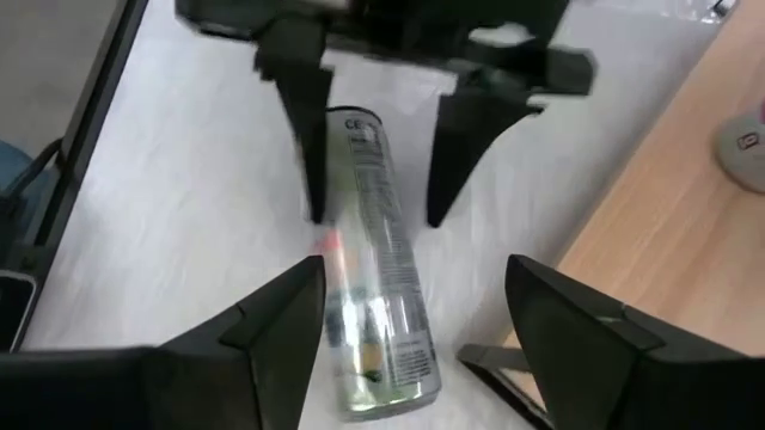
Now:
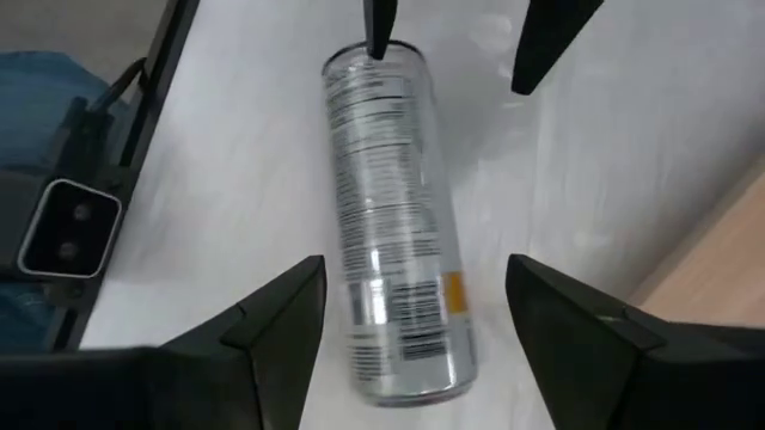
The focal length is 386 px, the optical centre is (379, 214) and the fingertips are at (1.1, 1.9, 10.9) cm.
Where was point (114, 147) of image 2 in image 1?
[28, 228]
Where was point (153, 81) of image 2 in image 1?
[71, 160]
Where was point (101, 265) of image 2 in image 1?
[13, 344]
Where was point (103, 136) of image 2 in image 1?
[15, 219]
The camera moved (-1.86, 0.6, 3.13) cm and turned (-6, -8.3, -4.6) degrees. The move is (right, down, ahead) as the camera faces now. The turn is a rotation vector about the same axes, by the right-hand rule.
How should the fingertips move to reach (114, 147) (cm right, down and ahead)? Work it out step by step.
Match in image 1: (28, 228)
Lens distortion: small
Corrected for the turn = (28, 228) rotated by (6, 8.3, 4.6) degrees = (119, 165)
Disparity in y = 165 - 147 = 18 px
Pixels from centre = 165 - 214 = -49 px
Depth = (focal length · move down - pixels from centre · move ahead) / disparity = (386 · 0.6 - (-49) · 3.13) / 18 = (231.6 - (-153.37)) / 18 = 384.97 / 18 = 21.4 cm
Right of the camera ≈ -14.9 cm
Down from the camera ≈ -3.8 cm
Offset = (right, down, depth) - fingertips = (-14.9, -3.8, 21.4) - (1.1, 1.9, 10.9) = (-16.0, -5.7, 10.5) cm
Between the fingers? no
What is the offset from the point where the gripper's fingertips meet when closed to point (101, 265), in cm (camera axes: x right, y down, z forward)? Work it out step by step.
Match in image 1: (13, 344)
Lens distortion: small
Corrected for the turn = (13, 344) rotated by (6, 8.3, 4.6) degrees = (107, 265)
Disparity in x = 107 - 101 = 6 px, too small to triangulate
Depth ≈ 19.3 cm
Right of the camera ≈ -14.1 cm
Down from the camera ≈ 2.6 cm
Offset = (right, down, depth) - fingertips = (-14.1, 2.6, 19.3) - (1.1, 1.9, 10.9) = (-15.2, 0.7, 8.4) cm
Between the fingers? no
